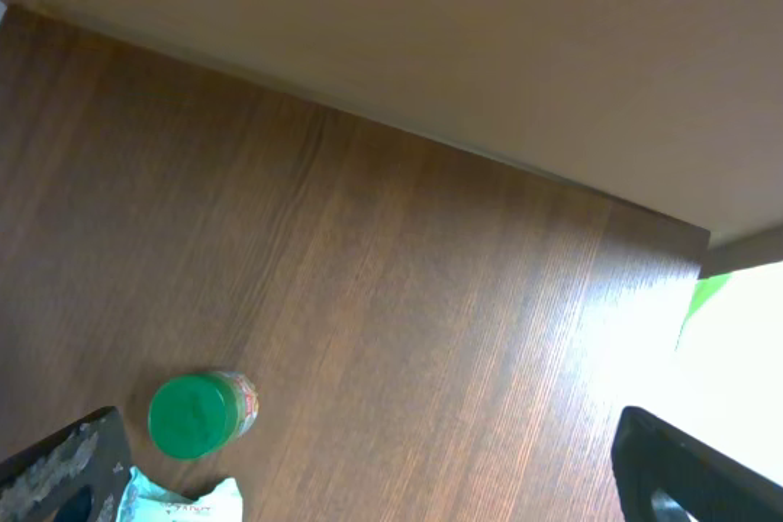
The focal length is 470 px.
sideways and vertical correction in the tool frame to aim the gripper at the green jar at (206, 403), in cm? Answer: left 13.5 centimeters / down 18.8 centimeters
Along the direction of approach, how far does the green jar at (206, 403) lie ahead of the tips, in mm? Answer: 219 millimeters
